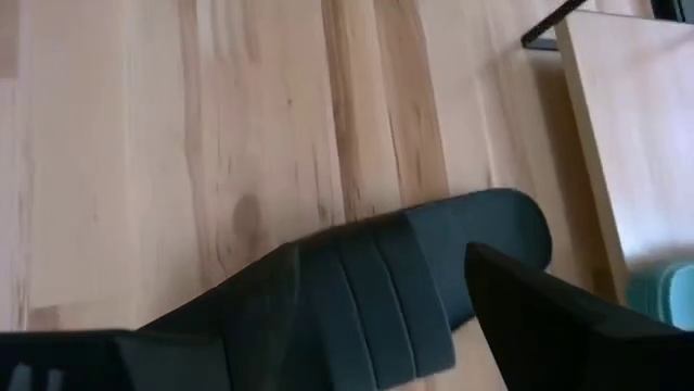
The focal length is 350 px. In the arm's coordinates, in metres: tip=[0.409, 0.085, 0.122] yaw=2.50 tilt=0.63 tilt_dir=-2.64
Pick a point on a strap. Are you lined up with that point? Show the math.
Strap: pixel (364, 293)
Going straight down, the gripper lands at: (327, 262)
Offset right in the picture ≈ 0.021 m
Offset up in the picture ≈ -0.017 m
Picture right, in the arm's axes = (cos(yaw), sin(yaw)) = (cos(2.50), sin(2.50)) = (-0.801, 0.598)
Picture up, in the arm's axes = (-sin(yaw), cos(yaw)) = (-0.598, -0.801)
Move = offset right × picture right + offset up × picture up = 0.021 × (-0.801, 0.598) + (-0.017) × (-0.598, -0.801) = (-0.007, 0.026) m
Goal = tip + move = (0.409, 0.085) + (-0.007, 0.026) = (0.402, 0.111) m
Distance to move = √((-0.007)² + 0.026²) = 0.027 m
Lined up (within 0.02 m)? 0.027 ≥ 0.02, so no
